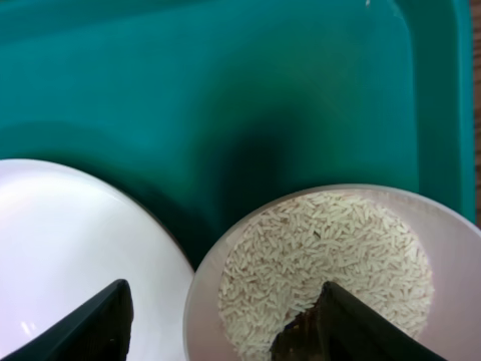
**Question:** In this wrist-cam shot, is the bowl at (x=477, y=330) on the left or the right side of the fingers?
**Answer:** Right.

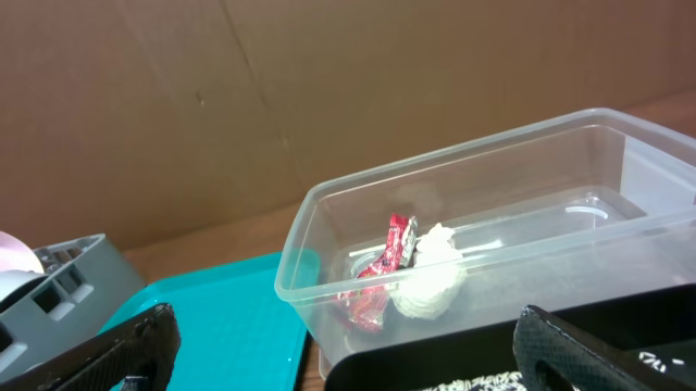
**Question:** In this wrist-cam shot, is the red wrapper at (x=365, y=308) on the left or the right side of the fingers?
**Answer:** Right.

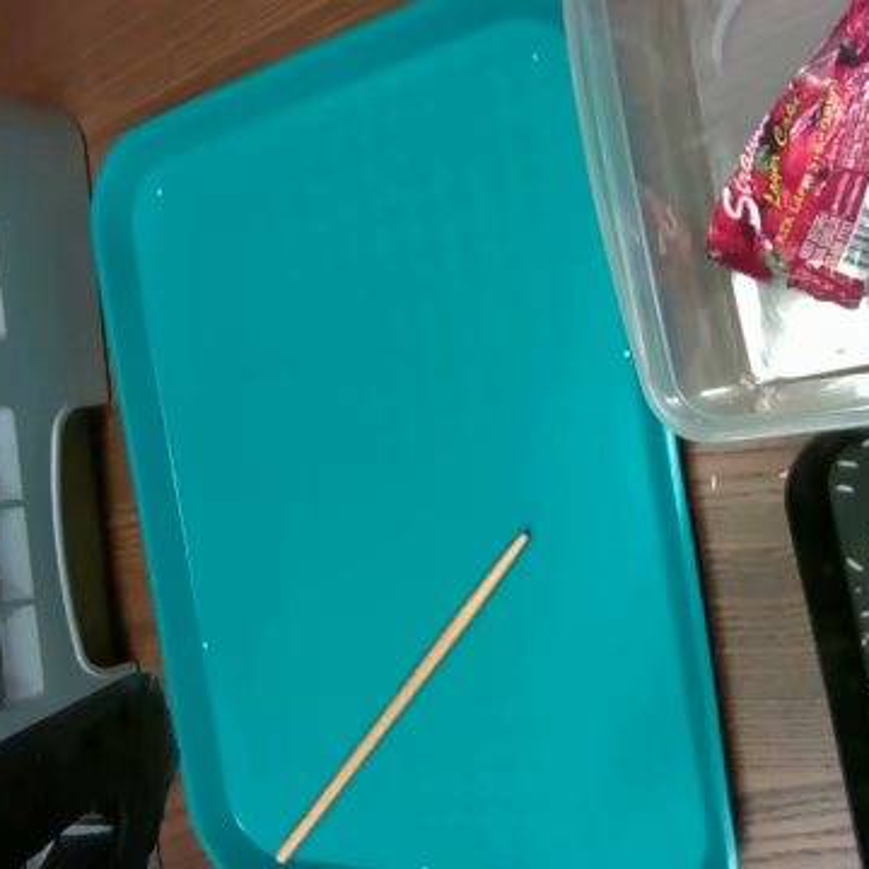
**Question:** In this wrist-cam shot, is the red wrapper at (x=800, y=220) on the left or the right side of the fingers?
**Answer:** Right.

